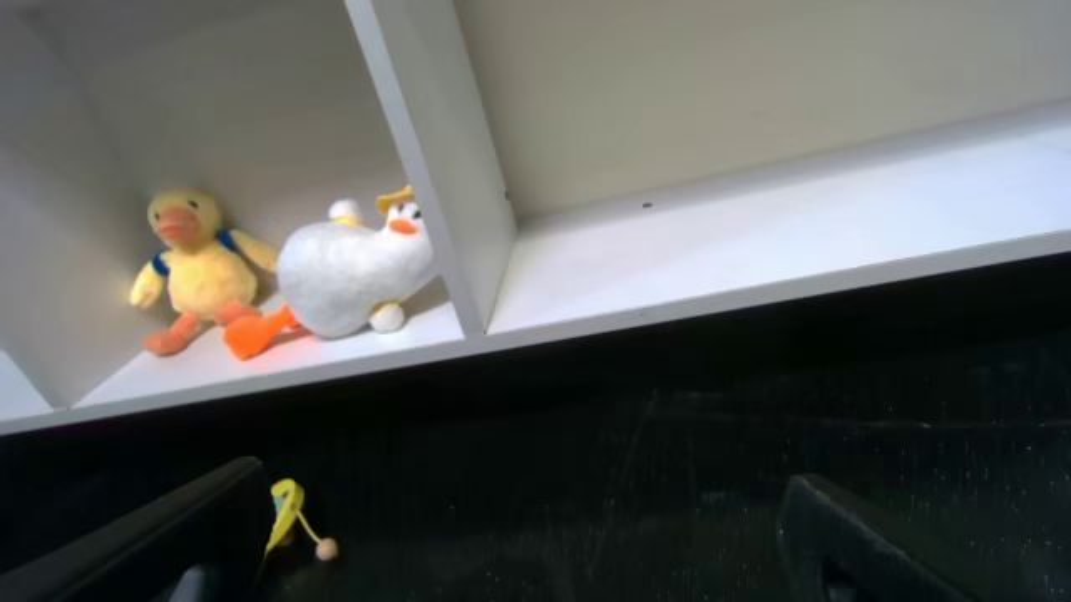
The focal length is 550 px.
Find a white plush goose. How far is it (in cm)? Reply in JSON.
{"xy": [348, 273], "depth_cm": 34.1}
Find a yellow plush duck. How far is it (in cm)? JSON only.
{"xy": [191, 266], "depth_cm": 43.0}
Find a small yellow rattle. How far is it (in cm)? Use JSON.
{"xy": [288, 505], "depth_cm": 33.3}
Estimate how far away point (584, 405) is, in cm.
38.4
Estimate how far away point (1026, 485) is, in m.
0.253
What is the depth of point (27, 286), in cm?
37.1
